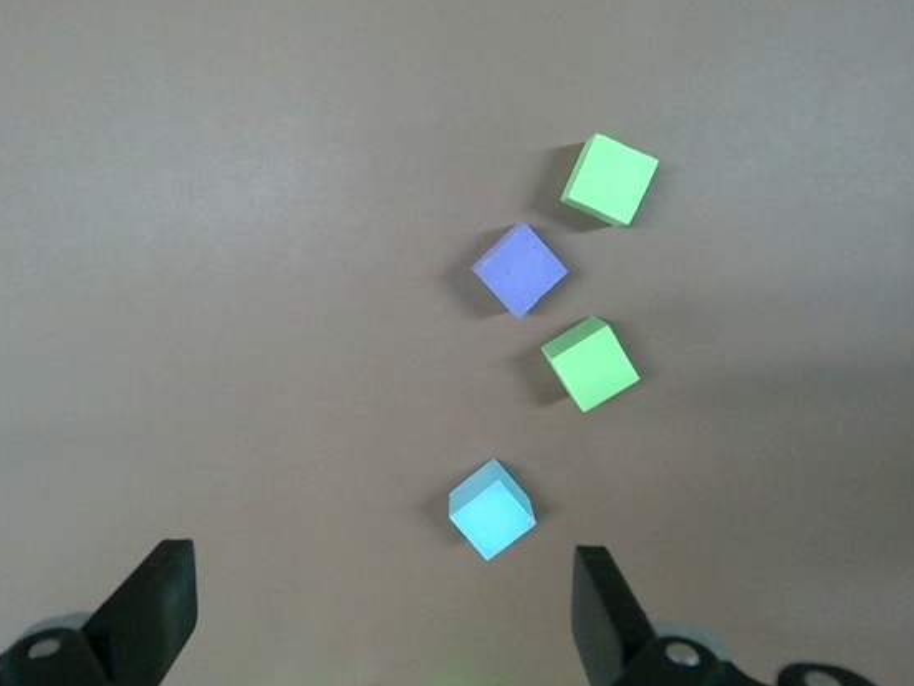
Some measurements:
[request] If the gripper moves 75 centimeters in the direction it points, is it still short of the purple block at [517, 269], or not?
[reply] no
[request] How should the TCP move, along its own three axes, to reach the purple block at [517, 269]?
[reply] 9.2 centimeters to the right, 8.5 centimeters up, 42.0 centimeters forward
